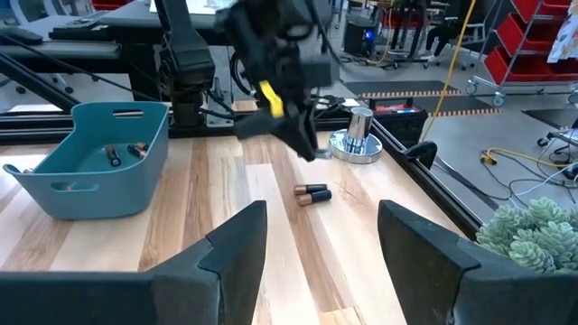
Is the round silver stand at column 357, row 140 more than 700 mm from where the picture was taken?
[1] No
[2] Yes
1
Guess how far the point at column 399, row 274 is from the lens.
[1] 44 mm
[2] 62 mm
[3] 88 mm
3
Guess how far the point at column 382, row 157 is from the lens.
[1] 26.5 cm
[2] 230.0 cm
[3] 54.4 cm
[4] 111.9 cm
3
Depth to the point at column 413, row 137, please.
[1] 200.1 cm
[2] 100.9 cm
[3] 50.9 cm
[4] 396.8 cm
1
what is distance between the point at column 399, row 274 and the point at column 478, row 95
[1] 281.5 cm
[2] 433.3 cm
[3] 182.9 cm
2
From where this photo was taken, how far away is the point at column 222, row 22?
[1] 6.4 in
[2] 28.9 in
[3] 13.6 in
3
